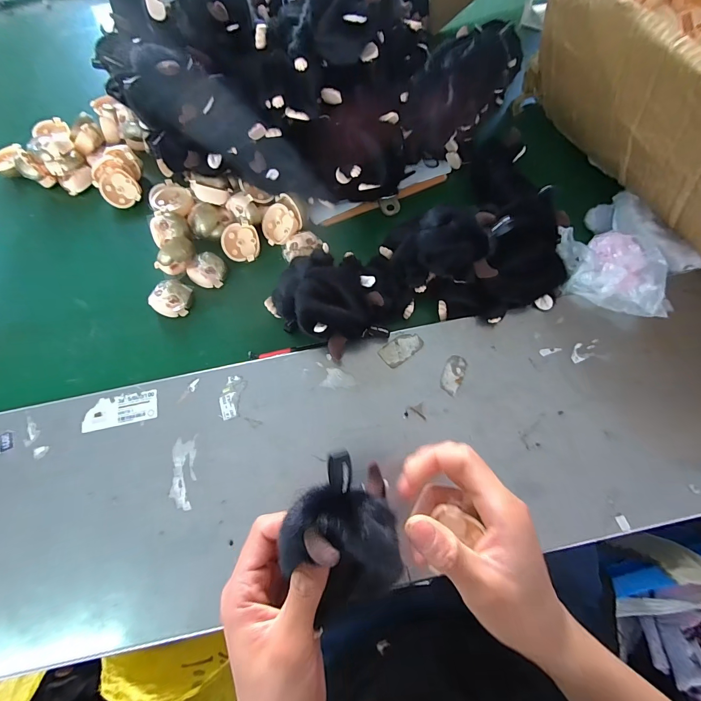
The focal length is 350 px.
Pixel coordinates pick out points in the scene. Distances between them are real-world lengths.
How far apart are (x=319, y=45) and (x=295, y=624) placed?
1.625 ft

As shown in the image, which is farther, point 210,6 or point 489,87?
point 489,87

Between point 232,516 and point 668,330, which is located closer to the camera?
point 232,516

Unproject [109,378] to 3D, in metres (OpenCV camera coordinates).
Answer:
(-0.289, 0.033, 0.408)

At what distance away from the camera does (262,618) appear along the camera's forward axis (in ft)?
0.721

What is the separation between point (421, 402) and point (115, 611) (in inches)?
13.50

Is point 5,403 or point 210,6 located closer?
point 210,6

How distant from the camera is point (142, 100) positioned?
341 millimetres

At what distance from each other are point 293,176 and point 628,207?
1.379 ft

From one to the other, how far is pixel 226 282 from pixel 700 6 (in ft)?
2.167

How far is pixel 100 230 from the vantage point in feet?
1.548

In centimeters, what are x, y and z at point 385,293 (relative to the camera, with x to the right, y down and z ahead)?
(4.2, -7.0, 42.2)

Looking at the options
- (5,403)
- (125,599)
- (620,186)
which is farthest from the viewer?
(620,186)

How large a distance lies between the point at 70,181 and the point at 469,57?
1.778 feet

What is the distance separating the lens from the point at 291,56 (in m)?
0.349

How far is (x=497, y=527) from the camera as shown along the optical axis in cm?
22.5

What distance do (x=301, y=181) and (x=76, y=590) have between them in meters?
0.497

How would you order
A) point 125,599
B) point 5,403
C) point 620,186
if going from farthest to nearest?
point 620,186 > point 5,403 > point 125,599

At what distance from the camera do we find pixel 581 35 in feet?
1.175

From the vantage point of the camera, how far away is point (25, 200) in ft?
1.577

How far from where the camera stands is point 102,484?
0.344 metres

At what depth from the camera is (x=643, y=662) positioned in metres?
0.574

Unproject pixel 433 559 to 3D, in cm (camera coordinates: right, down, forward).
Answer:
(4.9, 12.4, 21.0)
